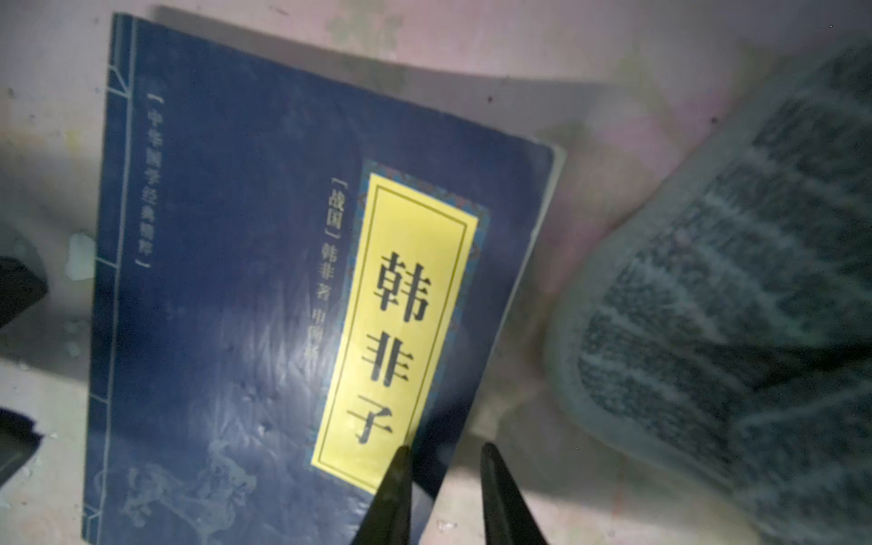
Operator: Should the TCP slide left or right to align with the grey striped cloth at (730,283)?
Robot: The answer is right.
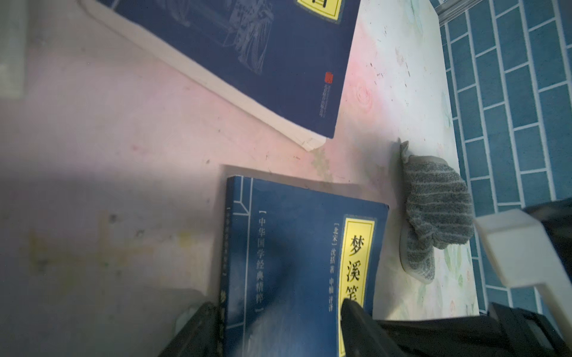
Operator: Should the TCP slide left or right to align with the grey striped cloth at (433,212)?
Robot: The answer is right.
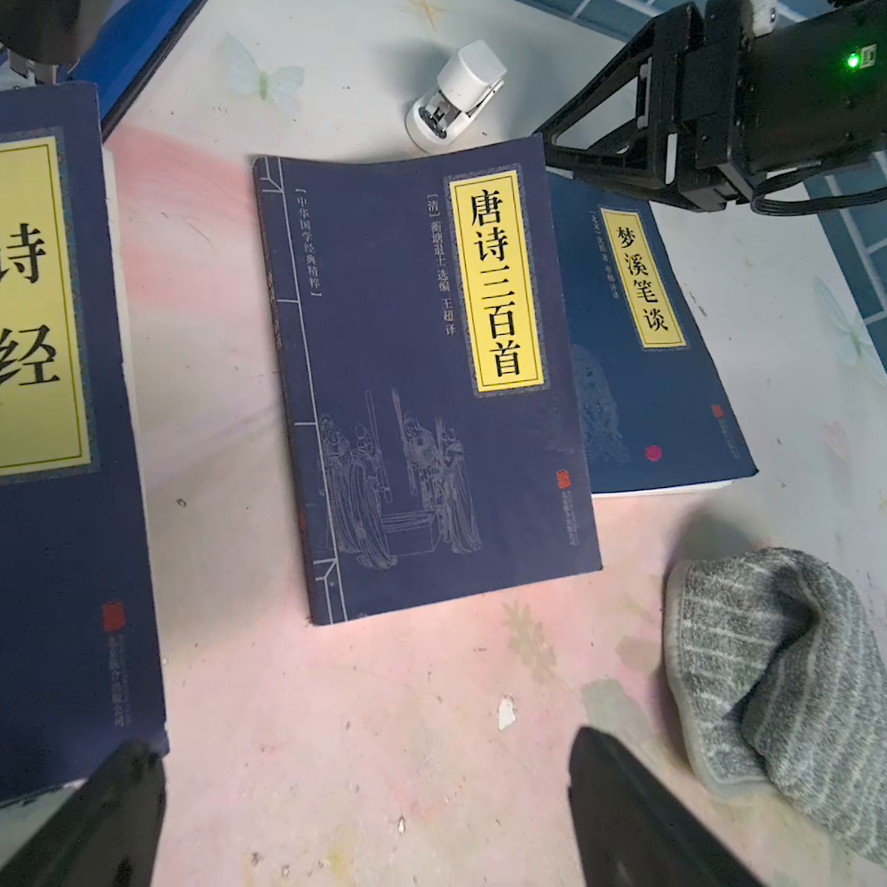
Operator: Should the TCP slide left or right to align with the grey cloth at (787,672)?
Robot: The answer is right.
